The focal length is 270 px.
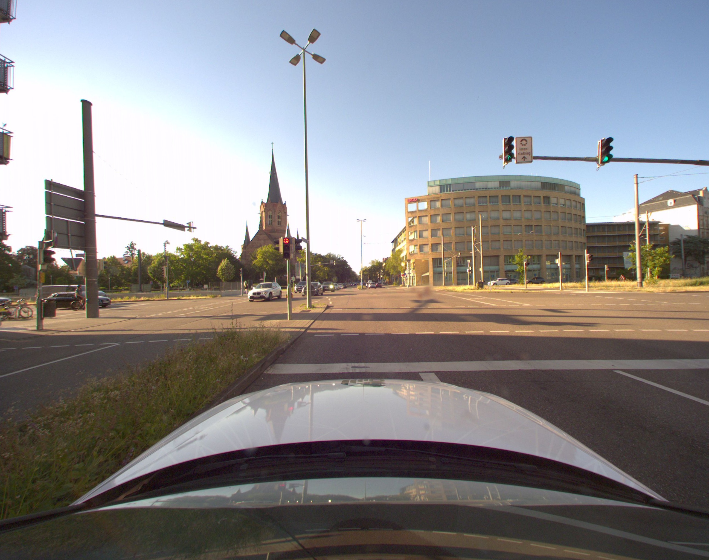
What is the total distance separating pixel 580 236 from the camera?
225ft

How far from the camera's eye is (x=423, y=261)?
3012 inches

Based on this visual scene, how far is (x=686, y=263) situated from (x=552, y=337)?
111m

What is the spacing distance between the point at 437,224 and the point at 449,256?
8.29 metres

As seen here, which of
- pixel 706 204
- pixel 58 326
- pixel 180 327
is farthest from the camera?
pixel 706 204

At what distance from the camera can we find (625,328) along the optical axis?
294 inches

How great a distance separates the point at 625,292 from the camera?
65.5 feet

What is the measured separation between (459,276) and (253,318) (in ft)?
196

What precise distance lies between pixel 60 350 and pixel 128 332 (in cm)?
252

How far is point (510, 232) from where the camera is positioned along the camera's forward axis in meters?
62.5

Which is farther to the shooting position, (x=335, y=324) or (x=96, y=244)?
(x=96, y=244)

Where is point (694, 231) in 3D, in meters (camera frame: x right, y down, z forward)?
(92.87, -12.82, 73.55)

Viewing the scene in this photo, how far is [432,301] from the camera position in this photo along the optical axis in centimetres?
1678

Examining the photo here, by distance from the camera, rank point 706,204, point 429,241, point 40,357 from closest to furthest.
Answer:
point 40,357 → point 429,241 → point 706,204

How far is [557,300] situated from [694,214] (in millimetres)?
101466

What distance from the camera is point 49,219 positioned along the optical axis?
12980mm

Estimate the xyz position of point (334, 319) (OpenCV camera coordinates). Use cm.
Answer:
(-96, 155, 1017)

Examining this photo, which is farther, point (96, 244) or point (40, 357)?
point (96, 244)

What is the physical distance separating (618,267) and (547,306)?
9189 cm

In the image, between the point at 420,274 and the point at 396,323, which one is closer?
the point at 396,323

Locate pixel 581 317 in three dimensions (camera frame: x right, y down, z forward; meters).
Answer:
(8.02, 1.39, 9.58)

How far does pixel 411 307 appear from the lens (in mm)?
13474

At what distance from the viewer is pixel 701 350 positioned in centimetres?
525
